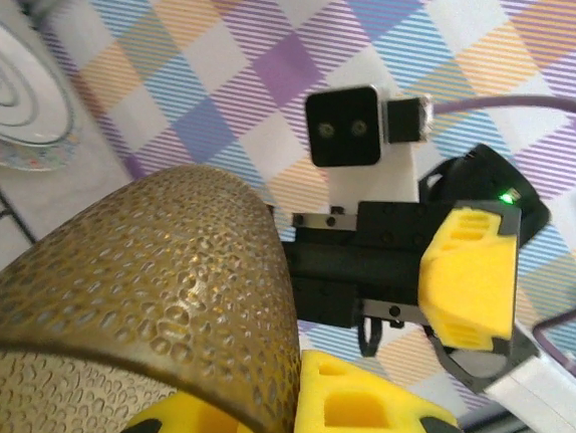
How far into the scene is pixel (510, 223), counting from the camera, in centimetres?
Around 14.5 cm.
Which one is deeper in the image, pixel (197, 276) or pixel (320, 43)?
Pixel (320, 43).
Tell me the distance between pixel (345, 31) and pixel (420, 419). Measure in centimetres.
Around 64.7 cm.
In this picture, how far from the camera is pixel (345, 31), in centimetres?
Around 61.9 cm.
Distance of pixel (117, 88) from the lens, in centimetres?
Around 69.8 cm.
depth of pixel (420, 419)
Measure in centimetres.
Around 6.1 cm.
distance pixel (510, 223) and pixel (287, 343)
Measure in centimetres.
Around 10.8 cm.
